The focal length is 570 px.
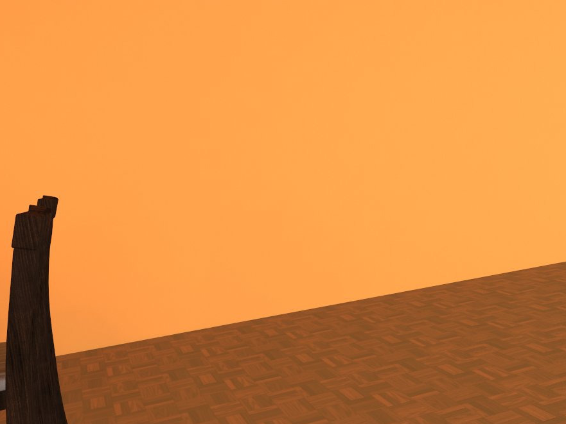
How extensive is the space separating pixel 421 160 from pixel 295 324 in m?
1.24

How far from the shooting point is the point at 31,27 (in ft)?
8.46

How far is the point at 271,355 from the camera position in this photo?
8.05ft

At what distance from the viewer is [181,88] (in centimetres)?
283

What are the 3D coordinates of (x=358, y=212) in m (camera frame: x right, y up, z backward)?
(0.43, 0.00, -3.22)

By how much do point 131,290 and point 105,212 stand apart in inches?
16.1

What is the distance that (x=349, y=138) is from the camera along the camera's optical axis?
318 cm

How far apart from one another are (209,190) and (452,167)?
4.90ft

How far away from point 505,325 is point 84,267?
1981 mm

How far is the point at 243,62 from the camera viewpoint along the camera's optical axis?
2.94 meters

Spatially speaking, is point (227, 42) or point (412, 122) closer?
point (227, 42)

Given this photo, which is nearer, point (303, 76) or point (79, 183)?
point (79, 183)

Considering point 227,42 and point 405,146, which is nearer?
point 227,42

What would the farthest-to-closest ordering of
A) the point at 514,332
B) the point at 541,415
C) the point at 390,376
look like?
1. the point at 514,332
2. the point at 390,376
3. the point at 541,415

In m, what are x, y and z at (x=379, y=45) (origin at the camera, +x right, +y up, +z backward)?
(0.54, 0.93, -3.21)

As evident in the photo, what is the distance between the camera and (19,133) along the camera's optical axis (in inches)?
102

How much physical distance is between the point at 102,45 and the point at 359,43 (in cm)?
137

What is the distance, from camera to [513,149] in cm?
358

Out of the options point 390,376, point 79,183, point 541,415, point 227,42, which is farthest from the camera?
point 227,42

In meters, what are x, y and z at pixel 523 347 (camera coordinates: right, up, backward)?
(0.97, -0.55, -2.31)

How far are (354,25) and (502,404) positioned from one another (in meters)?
2.13

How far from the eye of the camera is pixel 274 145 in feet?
9.92

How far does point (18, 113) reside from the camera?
8.46 ft
